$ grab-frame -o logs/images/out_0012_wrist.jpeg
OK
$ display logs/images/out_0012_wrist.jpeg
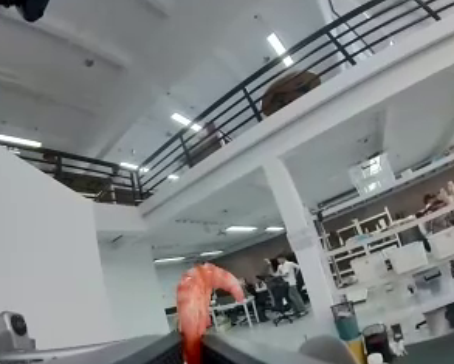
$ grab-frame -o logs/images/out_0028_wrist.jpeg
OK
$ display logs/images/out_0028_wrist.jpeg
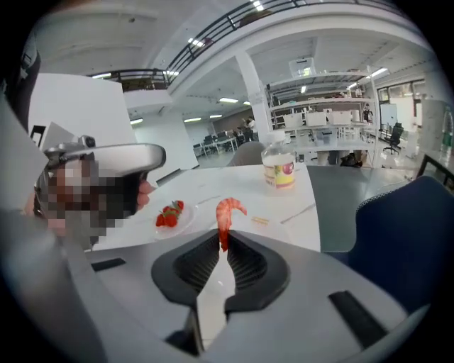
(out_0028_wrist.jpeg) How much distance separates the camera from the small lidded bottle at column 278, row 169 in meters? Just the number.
0.21
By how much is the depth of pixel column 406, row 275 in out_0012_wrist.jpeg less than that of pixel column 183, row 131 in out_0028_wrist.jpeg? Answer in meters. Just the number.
2.63
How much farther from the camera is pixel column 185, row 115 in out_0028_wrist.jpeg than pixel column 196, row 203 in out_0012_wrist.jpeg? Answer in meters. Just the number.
1.48
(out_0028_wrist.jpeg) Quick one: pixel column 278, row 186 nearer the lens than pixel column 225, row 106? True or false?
True
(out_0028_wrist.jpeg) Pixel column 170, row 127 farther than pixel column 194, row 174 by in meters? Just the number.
3.38
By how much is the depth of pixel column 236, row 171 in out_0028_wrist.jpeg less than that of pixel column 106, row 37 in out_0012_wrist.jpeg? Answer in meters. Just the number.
3.30
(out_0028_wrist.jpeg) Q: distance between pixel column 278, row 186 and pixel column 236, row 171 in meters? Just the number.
0.24
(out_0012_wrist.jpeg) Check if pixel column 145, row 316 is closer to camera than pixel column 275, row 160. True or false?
False
